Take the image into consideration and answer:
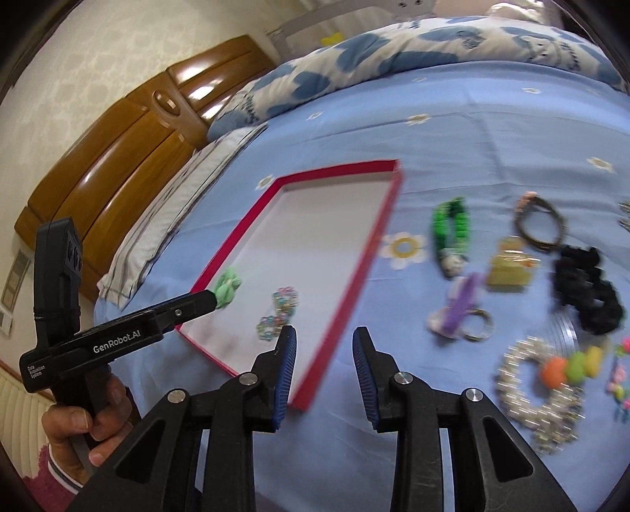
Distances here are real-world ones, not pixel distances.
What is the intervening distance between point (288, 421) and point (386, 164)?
29.9 centimetres

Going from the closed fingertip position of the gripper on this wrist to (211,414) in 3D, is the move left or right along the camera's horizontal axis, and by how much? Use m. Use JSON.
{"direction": "left", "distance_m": 0.037}

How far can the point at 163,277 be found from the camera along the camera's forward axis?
426mm

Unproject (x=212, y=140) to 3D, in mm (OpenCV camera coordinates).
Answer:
(-467, -565, 870)

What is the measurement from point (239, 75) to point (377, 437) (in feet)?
5.50

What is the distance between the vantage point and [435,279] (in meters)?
0.18

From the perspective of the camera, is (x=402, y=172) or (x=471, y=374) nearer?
(x=471, y=374)

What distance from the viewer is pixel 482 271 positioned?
0.17 meters

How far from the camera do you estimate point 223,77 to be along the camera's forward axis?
0.98 metres

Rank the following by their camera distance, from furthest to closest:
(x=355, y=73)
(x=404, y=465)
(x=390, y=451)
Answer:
1. (x=355, y=73)
2. (x=390, y=451)
3. (x=404, y=465)

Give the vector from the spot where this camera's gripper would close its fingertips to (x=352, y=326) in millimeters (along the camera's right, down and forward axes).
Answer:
(25, 9, 64)

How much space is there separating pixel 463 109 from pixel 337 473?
536 millimetres

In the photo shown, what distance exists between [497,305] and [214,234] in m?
0.44

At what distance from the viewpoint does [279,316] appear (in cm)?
22.9

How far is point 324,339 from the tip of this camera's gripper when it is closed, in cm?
3.7

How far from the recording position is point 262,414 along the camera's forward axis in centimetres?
6.6

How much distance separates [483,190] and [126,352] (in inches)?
13.10

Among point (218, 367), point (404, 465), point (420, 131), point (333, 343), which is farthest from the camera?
point (420, 131)

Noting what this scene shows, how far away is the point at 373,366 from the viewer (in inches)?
3.39

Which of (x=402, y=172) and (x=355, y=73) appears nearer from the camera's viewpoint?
(x=402, y=172)

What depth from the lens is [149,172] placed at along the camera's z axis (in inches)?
31.04

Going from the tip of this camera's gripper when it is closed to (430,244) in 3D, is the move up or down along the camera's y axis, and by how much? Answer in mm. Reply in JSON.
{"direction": "up", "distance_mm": 61}

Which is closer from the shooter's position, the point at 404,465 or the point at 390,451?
the point at 404,465

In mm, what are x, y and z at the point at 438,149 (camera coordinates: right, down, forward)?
(165, -169, 280)

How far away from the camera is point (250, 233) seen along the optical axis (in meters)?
0.35

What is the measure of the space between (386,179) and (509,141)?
0.20 metres

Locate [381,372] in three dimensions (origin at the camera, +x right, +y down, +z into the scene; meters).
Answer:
(0.023, 0.038, 0.083)
